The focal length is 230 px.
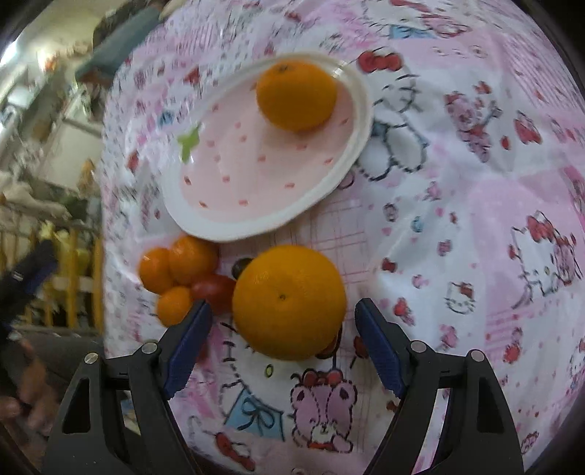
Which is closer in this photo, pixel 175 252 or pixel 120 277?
pixel 175 252

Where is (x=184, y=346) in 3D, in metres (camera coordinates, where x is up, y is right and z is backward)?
(-0.042, -0.040, -0.078)

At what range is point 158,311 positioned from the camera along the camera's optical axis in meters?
0.16

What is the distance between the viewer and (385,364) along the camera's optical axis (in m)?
0.07

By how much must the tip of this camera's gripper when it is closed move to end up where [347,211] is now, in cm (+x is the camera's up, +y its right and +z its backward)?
(5.6, 3.7, -0.3)

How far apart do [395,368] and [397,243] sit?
69 mm

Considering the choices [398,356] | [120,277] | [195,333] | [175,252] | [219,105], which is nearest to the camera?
[398,356]

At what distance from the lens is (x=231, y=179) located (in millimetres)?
191

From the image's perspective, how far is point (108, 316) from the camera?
236 mm

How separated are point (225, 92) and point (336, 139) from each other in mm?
149

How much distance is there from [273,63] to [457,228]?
22.2cm

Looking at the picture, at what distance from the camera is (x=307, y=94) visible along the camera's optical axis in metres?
0.13

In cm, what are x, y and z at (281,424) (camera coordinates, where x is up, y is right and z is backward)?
(-12.2, -0.1, -11.7)

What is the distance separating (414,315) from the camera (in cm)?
9.9

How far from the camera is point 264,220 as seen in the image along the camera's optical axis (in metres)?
0.14

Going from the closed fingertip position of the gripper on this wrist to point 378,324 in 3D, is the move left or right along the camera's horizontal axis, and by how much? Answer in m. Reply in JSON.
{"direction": "right", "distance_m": 0.040}

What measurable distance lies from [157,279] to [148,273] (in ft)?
0.04

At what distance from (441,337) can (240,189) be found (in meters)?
0.18

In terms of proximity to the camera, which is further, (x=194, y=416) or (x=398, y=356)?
(x=194, y=416)

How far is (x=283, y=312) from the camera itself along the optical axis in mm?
101

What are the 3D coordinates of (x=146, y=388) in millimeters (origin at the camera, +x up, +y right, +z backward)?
(-45, -43, -50)

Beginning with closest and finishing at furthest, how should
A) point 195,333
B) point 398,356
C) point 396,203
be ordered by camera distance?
point 398,356 → point 195,333 → point 396,203

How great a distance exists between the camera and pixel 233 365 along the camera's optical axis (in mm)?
151

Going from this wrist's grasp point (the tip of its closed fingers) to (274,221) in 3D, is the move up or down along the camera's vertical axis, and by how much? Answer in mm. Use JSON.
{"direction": "up", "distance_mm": 50}

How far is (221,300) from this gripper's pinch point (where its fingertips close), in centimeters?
5.0

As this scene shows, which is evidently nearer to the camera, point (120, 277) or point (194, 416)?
point (194, 416)

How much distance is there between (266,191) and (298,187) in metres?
0.03
